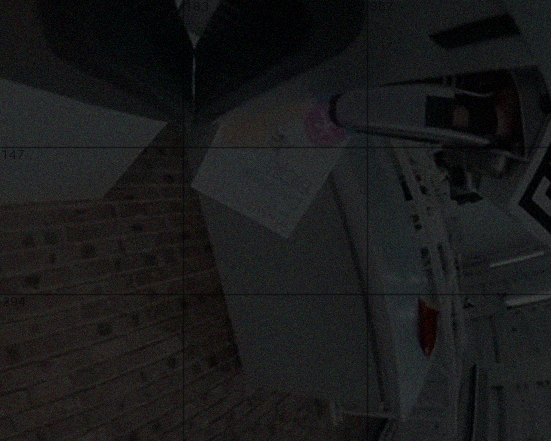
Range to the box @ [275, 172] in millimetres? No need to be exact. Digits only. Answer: 210
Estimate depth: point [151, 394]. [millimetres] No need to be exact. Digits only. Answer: 650
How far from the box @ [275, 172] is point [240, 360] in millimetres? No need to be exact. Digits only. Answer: 961
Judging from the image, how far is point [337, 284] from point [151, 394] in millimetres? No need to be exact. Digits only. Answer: 629
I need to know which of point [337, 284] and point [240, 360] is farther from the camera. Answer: point [240, 360]
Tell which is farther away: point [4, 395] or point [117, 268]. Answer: point [117, 268]
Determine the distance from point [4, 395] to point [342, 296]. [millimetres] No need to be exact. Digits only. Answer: 879
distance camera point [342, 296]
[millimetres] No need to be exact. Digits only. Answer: 661
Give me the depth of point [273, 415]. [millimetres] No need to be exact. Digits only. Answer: 1019
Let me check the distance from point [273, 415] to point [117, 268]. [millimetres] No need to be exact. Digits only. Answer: 919
